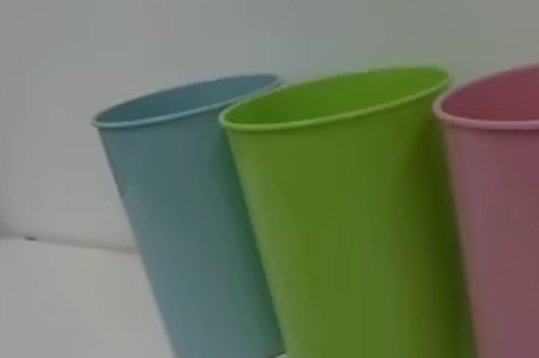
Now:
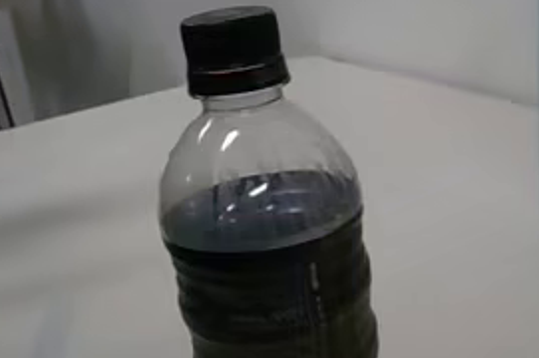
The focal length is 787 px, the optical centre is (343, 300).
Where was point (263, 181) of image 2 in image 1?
out of view
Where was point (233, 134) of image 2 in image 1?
out of view
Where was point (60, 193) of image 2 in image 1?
out of view
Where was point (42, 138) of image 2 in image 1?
out of view
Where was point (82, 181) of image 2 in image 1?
out of view
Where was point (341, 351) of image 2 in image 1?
out of view
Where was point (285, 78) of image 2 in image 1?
out of view
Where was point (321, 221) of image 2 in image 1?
out of view
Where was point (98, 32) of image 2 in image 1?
out of view
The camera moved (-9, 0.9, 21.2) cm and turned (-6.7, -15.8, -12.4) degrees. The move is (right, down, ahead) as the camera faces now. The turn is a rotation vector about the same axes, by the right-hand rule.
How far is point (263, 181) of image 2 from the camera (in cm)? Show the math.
In image 1: out of view, so can't triangulate
Depth ≈ 23.7 cm
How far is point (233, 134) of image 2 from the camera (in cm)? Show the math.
In image 1: out of view, so can't triangulate
Depth ≈ 23.8 cm
